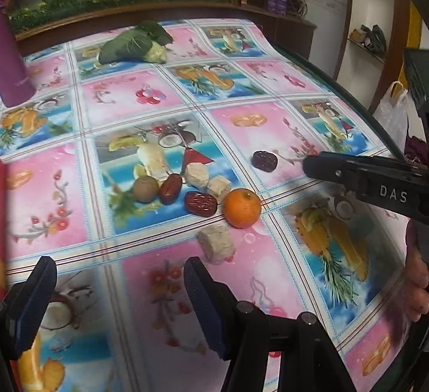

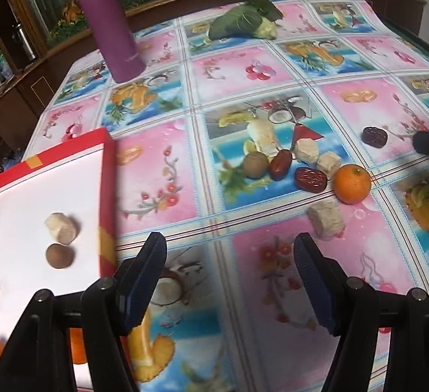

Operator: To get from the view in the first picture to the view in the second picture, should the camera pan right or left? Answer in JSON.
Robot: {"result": "left"}
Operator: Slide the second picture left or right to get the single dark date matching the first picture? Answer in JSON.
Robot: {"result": "left"}
